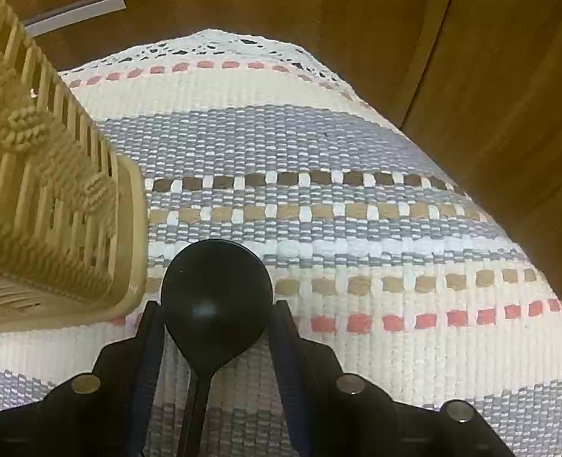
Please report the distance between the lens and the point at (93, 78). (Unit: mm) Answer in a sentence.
The z-distance from the camera to the point at (93, 78) is 176 millimetres.
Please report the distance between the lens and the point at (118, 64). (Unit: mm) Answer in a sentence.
The z-distance from the camera to the point at (118, 64) is 181 millimetres.
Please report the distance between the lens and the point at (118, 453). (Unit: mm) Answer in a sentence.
The z-distance from the camera to the point at (118, 453) is 58 millimetres.
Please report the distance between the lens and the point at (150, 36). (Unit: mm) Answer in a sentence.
The z-distance from the camera to the point at (150, 36) is 221 millimetres.
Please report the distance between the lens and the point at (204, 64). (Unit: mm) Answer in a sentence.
The z-distance from the camera to the point at (204, 64) is 176 millimetres.
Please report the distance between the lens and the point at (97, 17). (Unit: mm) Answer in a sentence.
The z-distance from the camera to the point at (97, 17) is 193 millimetres.
